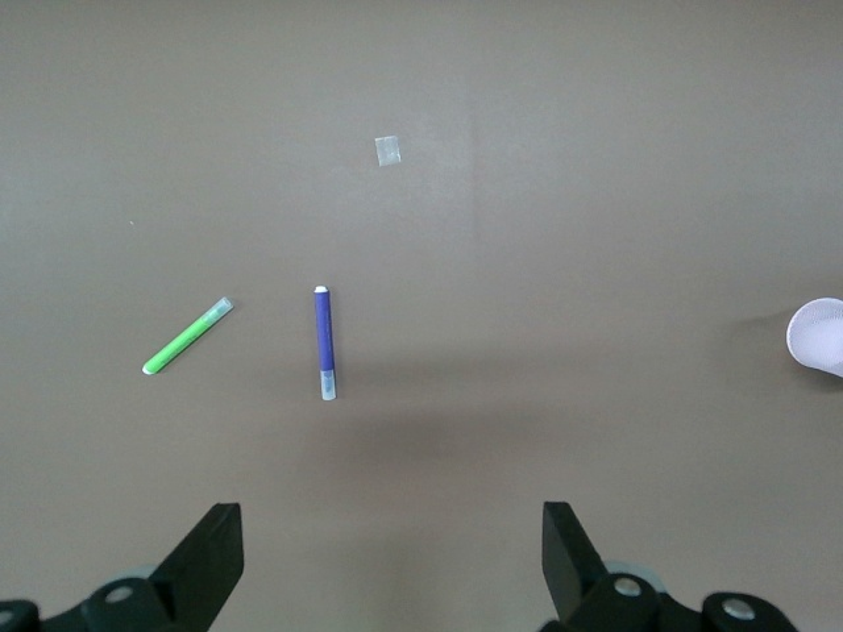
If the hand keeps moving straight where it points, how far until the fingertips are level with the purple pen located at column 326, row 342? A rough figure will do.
42 centimeters
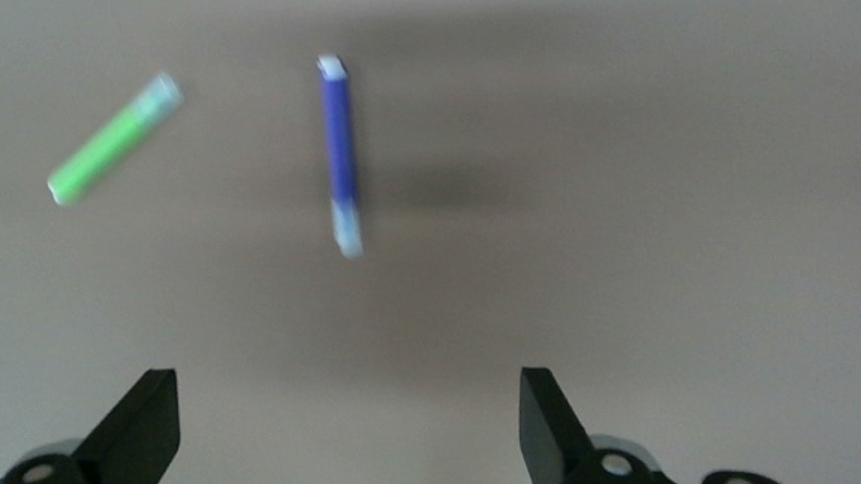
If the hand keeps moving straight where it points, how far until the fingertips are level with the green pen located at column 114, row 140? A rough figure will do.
24 centimeters
